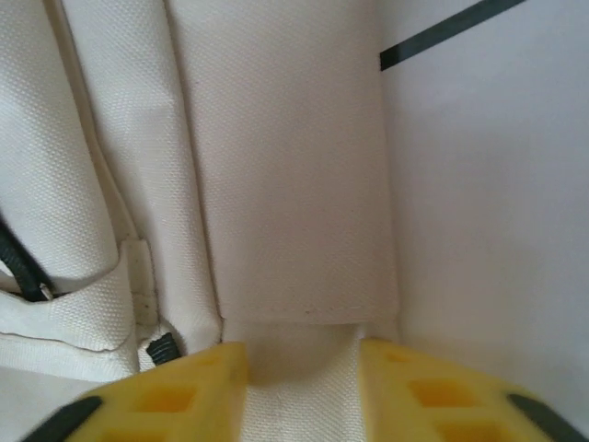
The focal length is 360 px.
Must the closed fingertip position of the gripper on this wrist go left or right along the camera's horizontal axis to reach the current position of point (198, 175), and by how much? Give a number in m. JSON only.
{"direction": "left", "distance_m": 0.026}

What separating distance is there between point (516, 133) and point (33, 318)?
129 mm

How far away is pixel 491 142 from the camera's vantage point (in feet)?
0.25

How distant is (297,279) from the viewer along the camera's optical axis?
8.9 cm

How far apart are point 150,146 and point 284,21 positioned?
0.141 feet

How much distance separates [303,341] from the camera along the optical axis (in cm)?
9.2

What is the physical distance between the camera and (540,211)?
0.248ft

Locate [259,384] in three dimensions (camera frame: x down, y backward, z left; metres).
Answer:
(0.041, -0.094, 0.009)

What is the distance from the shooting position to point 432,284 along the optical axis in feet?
0.29

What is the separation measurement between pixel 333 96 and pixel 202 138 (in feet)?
0.11

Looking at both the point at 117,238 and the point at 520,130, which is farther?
the point at 117,238

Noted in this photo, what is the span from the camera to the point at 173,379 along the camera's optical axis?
71 mm

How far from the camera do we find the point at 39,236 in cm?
9.1

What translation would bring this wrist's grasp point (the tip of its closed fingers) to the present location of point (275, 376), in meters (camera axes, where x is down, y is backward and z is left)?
(0.004, 0.000, 0.007)

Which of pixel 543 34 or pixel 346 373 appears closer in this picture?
pixel 543 34

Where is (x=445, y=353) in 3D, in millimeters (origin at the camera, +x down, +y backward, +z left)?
(32, -90, -38)

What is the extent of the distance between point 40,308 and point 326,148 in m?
0.09

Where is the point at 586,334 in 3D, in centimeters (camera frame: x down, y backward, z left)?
(2.3, -7.6, -6.2)

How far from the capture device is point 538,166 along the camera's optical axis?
0.07 m

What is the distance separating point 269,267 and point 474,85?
0.06 m

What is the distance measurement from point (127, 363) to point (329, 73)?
0.297 ft

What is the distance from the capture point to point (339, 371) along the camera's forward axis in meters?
0.09

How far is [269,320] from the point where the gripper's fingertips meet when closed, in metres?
0.01

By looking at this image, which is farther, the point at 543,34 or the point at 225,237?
the point at 225,237
